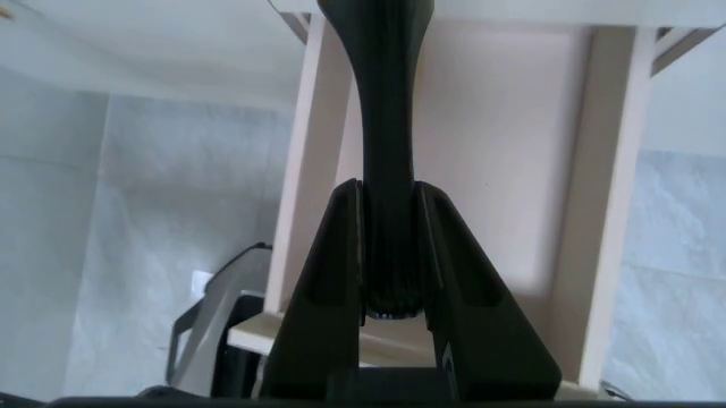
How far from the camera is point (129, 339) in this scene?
3.864 ft

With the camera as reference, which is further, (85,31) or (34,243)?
(34,243)

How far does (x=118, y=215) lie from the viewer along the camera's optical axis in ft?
3.847

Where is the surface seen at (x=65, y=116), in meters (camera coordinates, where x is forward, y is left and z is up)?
(1.031, 0.827, 0.247)

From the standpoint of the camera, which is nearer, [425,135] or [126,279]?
[425,135]

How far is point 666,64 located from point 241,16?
48.6 centimetres

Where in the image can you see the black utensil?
(380, 102)

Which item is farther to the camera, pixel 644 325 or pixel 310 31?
pixel 644 325

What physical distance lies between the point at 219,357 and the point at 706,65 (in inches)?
34.56

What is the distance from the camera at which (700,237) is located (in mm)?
819

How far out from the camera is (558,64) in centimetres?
50.1

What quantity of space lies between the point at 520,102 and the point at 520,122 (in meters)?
0.029

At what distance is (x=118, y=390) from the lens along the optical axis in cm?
118.2

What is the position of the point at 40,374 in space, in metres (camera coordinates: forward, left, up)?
(1.103, 0.955, -0.508)

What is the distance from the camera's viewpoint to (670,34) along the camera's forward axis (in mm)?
372

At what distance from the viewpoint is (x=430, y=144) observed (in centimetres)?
57.3

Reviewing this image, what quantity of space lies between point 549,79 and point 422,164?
21.2 centimetres

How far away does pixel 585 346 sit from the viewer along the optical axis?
0.383m
